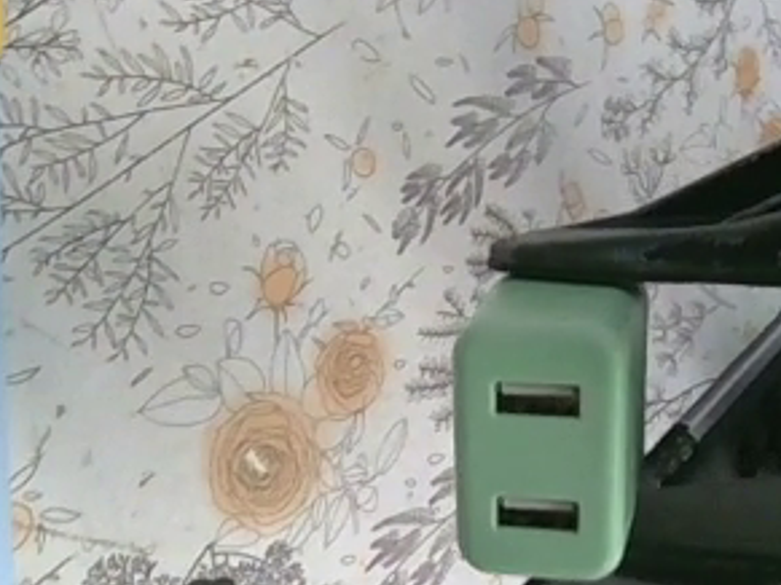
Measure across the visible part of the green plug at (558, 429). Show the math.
True size: about 2.7 cm
Edges: (454, 429), (642, 429)
Size in the image = 642 - 454 = 188 px
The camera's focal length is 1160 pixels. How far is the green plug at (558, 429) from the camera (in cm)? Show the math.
Depth = focal length * true size / size in the image = 1160 * 2.7 / 188 = 16.7 cm
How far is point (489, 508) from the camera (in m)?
0.173
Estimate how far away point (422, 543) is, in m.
0.398
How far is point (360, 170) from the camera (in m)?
0.359
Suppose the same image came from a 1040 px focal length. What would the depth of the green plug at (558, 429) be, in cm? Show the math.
Depth = focal length * true size / size in the image = 1040 * 2.7 / 188 = 14.9 cm
